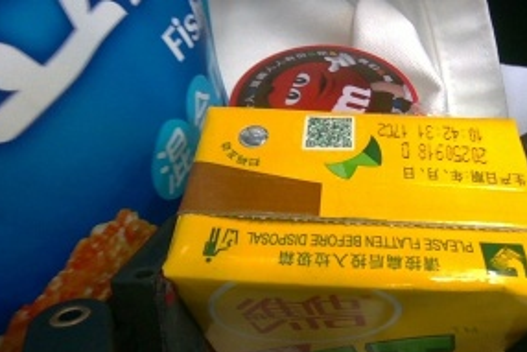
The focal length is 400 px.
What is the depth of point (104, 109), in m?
0.07
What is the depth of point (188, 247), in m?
0.06
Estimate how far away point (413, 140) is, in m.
0.07
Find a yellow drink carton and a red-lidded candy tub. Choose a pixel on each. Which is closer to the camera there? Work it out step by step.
Yellow drink carton: pixel (358, 305), depth ≈ 6.3 cm
Red-lidded candy tub: pixel (327, 83), depth ≈ 13.6 cm
Depths: 6.3 < 13.6
Answer: yellow drink carton
